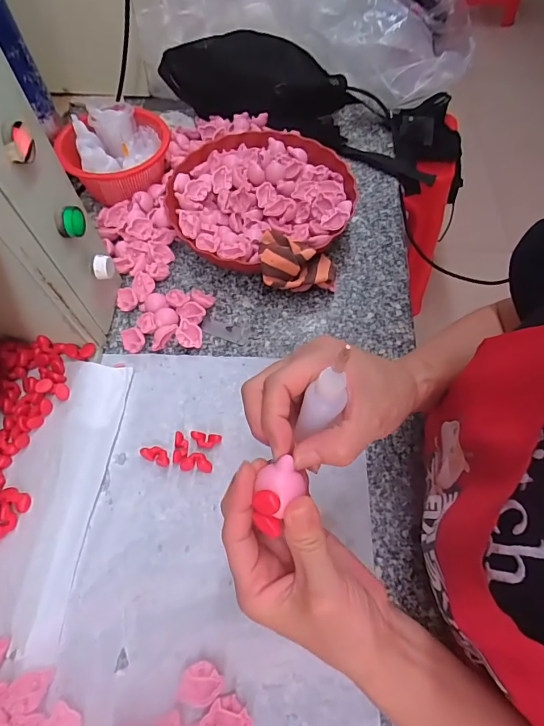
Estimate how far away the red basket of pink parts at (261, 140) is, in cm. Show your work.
Endpoints: (181, 240), (325, 146)
Physical size ≈ 23.2 cm
Apparent size = √((325 - 181)² + (240 - 146)²) = 172 px
Focal length ≈ 410 px
Depth = focal length · physical size / apparent size = 410 · 23.2 / 172 = 55.3 cm
